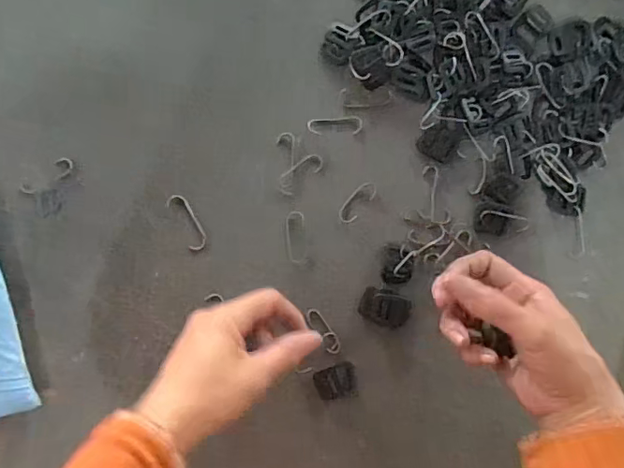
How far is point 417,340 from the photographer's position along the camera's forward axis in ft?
1.399

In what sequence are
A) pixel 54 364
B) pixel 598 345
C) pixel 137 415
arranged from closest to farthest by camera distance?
1. pixel 137 415
2. pixel 54 364
3. pixel 598 345

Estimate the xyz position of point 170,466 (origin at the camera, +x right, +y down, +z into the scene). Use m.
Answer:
(-0.078, 0.129, 0.289)

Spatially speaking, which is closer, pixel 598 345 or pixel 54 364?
pixel 54 364

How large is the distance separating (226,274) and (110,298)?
0.091m

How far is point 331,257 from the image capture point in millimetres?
425

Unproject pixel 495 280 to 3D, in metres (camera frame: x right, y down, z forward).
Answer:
(0.120, 0.030, 0.342)

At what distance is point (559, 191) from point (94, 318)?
391 mm

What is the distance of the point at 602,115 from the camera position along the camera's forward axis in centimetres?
44.1

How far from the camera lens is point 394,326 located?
1.399 feet

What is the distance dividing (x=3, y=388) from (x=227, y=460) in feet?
0.563

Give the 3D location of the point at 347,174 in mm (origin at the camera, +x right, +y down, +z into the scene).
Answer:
(29, -49, 427)

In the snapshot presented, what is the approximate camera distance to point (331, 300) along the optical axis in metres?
0.423

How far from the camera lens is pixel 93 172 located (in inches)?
16.12

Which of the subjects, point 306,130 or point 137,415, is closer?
point 137,415

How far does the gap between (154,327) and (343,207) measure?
0.586 feet

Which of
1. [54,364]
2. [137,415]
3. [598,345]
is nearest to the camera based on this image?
[137,415]

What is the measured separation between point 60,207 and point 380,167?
25.6 centimetres

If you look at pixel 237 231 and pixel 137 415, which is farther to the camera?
pixel 237 231

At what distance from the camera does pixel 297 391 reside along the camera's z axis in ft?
1.367

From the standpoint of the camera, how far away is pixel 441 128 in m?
0.432

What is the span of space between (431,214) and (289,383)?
17.9 cm

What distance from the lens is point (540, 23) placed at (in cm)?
43.9
